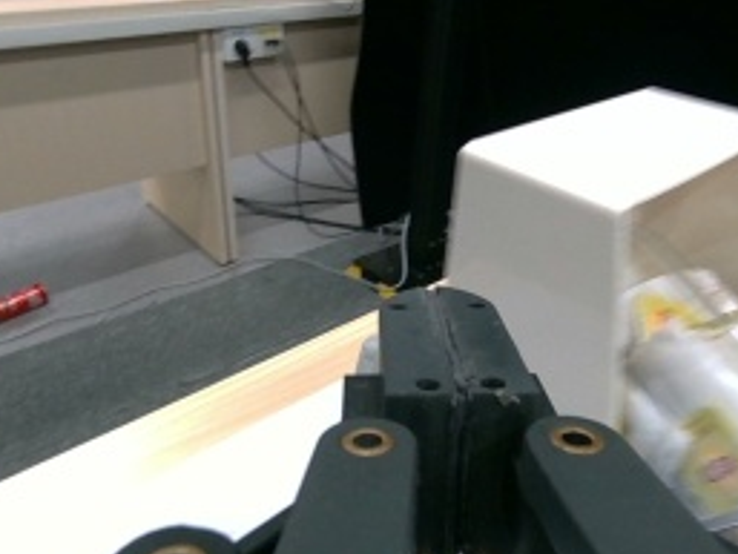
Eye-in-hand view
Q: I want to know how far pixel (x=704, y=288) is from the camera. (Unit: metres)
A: Approx. 0.26 m.
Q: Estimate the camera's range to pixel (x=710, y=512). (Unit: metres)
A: Approx. 0.20 m.
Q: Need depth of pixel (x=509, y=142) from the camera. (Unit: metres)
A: Approx. 0.23 m.
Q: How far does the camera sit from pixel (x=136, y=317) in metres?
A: Approx. 1.63 m.
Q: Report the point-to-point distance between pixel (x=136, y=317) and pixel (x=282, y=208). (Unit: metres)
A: Approx. 0.70 m.
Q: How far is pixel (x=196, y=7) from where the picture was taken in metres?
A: Approx. 1.46 m.
